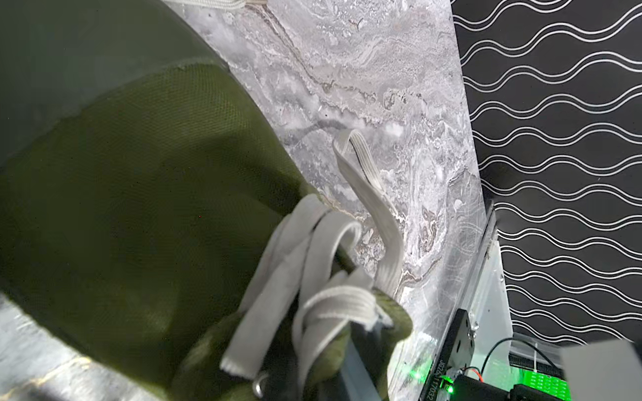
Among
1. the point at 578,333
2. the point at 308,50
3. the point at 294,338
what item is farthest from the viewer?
the point at 578,333

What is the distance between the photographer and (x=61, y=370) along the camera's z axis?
0.381 feet

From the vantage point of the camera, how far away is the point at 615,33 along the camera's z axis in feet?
1.205

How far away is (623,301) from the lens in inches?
20.57

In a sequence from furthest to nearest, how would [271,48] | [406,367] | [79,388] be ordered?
[406,367] > [271,48] > [79,388]

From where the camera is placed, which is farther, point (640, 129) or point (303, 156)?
point (640, 129)

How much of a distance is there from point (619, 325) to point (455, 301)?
32.5 cm

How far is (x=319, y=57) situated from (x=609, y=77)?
1.249 feet

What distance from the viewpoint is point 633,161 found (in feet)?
1.381

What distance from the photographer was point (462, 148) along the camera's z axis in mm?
436

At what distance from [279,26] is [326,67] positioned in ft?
0.147

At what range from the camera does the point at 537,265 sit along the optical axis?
575mm

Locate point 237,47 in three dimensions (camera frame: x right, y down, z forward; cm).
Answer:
(-4.3, -7.4, 16.6)

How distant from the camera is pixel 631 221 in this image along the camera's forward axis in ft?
1.505

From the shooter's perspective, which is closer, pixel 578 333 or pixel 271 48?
pixel 271 48

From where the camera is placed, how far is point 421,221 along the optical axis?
0.343m

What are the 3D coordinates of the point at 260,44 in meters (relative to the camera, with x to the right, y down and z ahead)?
(-0.033, -0.081, 0.177)

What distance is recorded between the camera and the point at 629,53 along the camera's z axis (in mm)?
370

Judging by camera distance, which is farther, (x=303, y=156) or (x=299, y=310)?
(x=303, y=156)

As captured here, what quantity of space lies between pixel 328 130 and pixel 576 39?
1.181 ft

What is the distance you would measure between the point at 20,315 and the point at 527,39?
52.1cm

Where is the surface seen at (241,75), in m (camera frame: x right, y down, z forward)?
(-0.041, -0.061, 0.169)

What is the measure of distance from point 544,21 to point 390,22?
0.240 m
